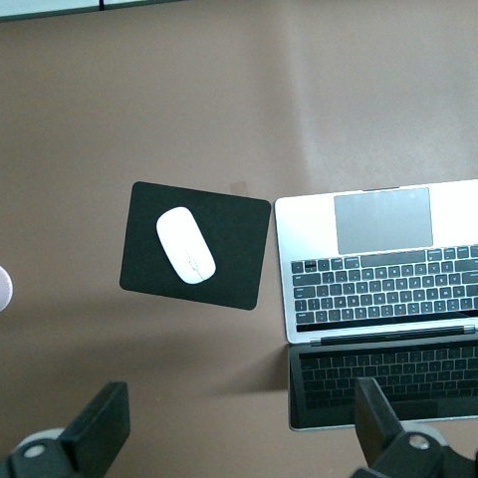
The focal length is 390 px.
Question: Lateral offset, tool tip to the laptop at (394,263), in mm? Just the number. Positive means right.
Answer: +189

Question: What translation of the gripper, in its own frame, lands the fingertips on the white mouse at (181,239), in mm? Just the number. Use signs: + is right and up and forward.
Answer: [-111, +34, +380]

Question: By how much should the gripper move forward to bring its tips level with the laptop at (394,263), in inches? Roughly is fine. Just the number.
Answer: 15

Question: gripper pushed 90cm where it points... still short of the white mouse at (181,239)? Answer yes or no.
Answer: No

